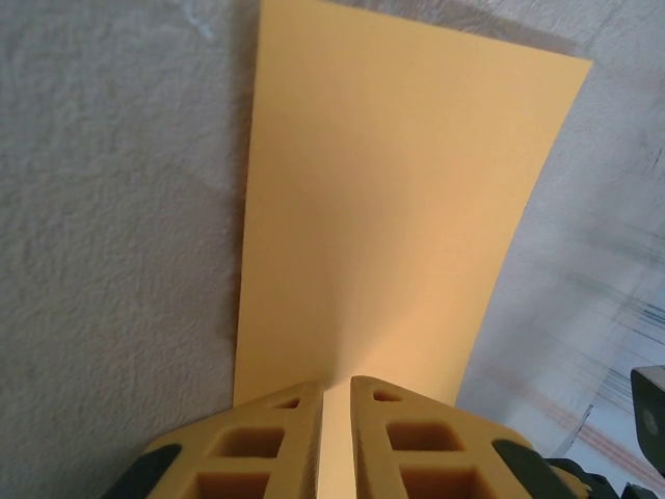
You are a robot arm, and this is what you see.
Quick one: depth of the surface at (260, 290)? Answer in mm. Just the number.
68
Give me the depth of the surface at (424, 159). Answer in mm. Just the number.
82
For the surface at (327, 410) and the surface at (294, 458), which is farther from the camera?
surface at (327, 410)
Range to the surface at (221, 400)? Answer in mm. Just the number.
74
